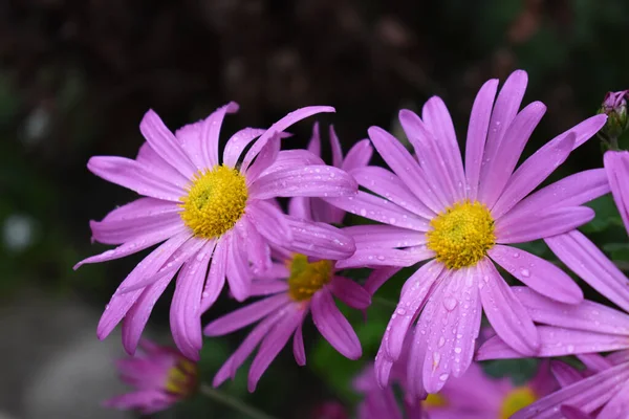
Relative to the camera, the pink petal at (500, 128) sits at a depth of 9 inches.
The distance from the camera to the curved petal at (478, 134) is 9 inches.
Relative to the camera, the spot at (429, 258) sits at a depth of 9 inches.
